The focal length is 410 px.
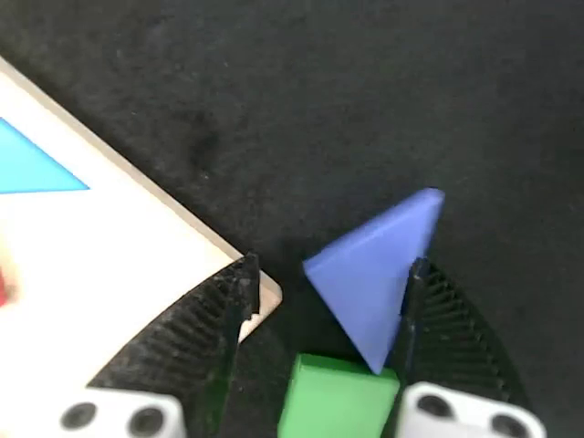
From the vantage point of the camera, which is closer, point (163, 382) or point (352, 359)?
point (163, 382)

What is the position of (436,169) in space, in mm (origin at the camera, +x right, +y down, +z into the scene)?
(49, -14, 135)

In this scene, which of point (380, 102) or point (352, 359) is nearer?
point (380, 102)

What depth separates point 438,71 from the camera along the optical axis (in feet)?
0.416

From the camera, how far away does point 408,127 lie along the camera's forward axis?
0.131 m

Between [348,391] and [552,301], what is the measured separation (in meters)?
0.084

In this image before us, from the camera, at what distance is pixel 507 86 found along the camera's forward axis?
5.12 inches

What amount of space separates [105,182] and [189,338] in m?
0.059

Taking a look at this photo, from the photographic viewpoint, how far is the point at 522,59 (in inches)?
5.04

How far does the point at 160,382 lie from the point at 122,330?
0.232ft

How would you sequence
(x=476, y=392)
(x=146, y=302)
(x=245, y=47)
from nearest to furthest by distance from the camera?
(x=476, y=392)
(x=245, y=47)
(x=146, y=302)

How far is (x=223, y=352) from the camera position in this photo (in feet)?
0.308

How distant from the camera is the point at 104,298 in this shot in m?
0.141

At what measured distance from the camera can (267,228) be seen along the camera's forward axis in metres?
0.137

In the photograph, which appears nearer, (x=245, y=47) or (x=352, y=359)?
(x=245, y=47)

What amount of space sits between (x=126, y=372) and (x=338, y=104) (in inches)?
3.62

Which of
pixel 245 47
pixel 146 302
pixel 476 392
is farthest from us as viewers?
pixel 146 302

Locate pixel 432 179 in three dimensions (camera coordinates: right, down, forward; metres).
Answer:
(0.048, -0.011, 0.136)

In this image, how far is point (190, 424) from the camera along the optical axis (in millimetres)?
77

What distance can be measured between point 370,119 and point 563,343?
0.120 meters

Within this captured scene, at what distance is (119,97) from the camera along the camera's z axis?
121mm

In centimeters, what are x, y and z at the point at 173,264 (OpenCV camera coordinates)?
(-3.7, 1.7, 13.8)

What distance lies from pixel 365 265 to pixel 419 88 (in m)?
0.057
